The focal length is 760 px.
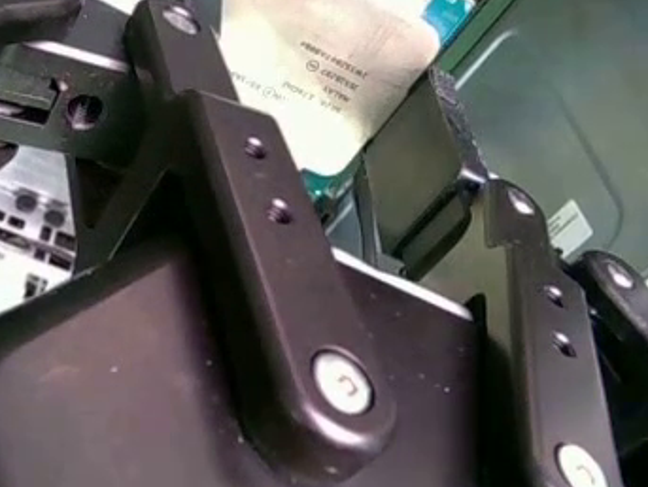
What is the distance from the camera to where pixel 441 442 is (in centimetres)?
7.3

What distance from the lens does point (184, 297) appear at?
0.068m

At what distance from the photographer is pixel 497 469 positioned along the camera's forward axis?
0.071 metres

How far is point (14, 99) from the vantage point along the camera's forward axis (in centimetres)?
9.3

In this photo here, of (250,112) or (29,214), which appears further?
(29,214)

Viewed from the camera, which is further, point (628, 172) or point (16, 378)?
point (628, 172)

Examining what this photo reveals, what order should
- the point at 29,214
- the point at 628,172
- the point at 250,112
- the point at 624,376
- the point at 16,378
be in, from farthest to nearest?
the point at 29,214
the point at 628,172
the point at 624,376
the point at 250,112
the point at 16,378

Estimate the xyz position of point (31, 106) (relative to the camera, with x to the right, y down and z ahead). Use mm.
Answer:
(-38, -18, 95)

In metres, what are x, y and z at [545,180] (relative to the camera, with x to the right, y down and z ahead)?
(0.068, -0.020, 0.244)

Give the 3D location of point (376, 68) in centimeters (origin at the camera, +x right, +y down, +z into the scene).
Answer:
(0.9, -3.1, 13.6)

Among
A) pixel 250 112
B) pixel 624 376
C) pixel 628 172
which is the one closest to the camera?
pixel 250 112

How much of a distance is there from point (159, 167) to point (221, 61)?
0.069 ft

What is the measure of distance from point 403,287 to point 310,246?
0.021 m

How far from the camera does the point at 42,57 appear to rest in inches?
3.56

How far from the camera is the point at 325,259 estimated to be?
0.074 metres

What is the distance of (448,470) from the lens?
71 mm

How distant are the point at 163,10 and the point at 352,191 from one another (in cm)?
24.6

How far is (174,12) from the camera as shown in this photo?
101 mm

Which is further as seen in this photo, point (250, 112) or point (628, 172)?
point (628, 172)

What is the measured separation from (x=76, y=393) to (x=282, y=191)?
0.103ft

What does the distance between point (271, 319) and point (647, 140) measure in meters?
0.182

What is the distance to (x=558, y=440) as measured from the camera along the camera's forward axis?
0.238 ft
